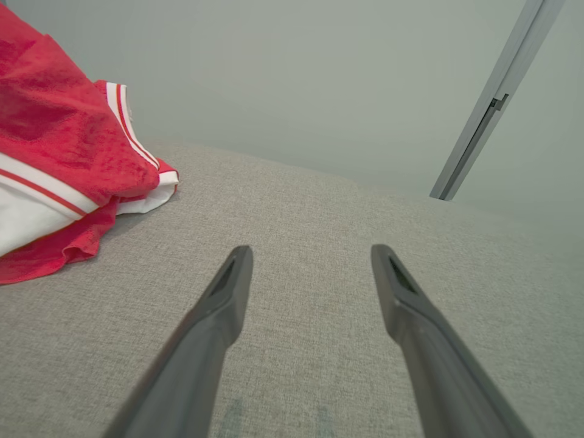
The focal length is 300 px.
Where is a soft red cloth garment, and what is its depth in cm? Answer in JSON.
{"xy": [34, 135], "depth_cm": 18.3}
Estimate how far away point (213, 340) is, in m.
0.073
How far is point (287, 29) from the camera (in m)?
0.562
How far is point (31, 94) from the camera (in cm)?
17.2
